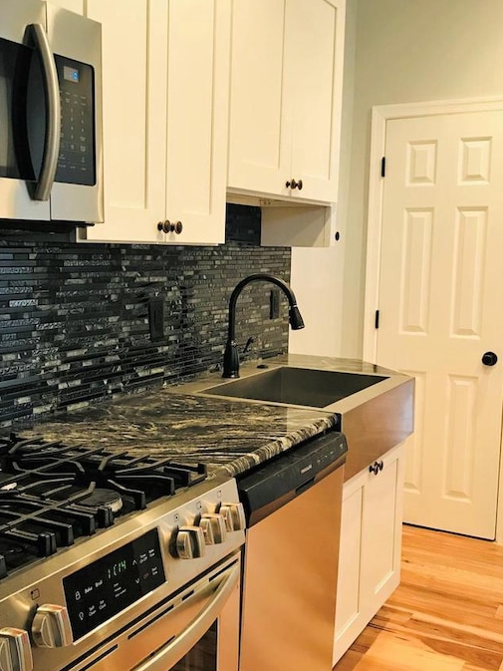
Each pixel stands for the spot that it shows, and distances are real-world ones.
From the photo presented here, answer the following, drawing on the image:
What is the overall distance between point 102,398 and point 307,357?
1234 mm

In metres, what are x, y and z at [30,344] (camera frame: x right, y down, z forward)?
(-0.57, 0.02, 2.00)

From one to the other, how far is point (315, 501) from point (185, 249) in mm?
1010

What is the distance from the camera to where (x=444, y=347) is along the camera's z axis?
3961 millimetres

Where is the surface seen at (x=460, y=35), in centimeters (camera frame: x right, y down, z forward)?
(99, -142, 378)

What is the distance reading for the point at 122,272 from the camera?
2333mm

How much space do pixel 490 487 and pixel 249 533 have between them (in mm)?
2450

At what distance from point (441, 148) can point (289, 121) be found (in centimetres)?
151

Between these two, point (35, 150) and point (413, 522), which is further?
point (413, 522)

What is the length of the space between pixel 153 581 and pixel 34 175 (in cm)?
77

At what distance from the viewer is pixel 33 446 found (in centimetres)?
174

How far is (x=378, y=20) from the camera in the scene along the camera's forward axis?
395 centimetres

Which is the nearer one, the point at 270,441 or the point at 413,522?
the point at 270,441

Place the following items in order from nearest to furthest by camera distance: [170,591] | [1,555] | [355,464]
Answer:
[1,555] → [170,591] → [355,464]

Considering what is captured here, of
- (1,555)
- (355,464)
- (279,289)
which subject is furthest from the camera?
(279,289)

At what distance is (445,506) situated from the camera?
3974 mm

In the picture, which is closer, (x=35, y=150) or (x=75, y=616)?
(x=75, y=616)

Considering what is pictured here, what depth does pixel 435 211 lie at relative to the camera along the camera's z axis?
394cm

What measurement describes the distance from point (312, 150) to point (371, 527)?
133cm

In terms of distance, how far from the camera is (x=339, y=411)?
2268mm

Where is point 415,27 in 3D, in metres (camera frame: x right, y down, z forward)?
(0.80, -1.49, 3.87)

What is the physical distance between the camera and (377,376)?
112 inches

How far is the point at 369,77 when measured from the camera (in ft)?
13.2
